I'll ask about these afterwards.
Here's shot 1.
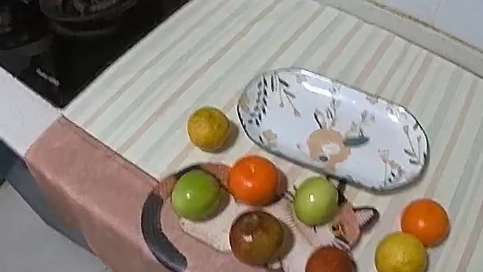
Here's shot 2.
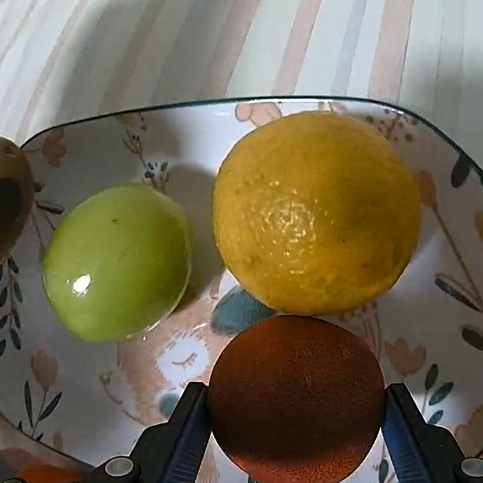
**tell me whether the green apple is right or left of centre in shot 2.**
left

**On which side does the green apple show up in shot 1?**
right

